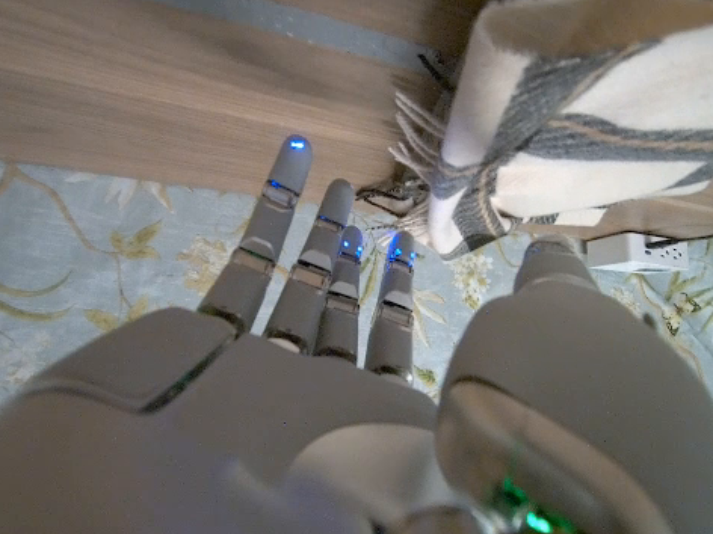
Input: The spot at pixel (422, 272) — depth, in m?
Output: 0.478
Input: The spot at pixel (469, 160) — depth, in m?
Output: 0.153
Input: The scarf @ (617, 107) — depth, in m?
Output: 0.141
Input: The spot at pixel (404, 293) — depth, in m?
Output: 0.136
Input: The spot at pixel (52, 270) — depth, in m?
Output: 0.364
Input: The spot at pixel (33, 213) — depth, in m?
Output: 0.367
